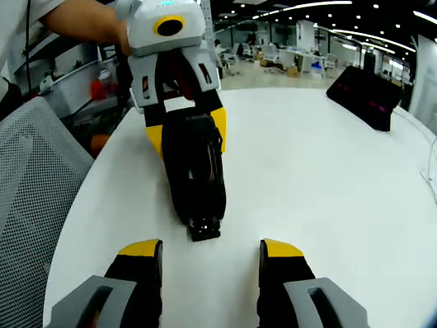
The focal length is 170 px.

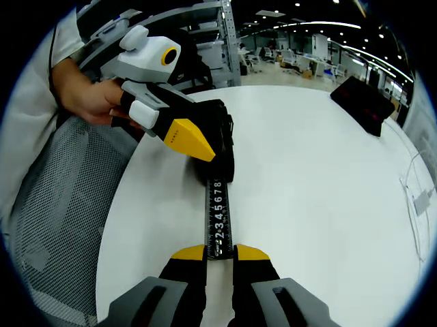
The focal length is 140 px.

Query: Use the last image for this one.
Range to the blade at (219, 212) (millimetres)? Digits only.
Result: 133
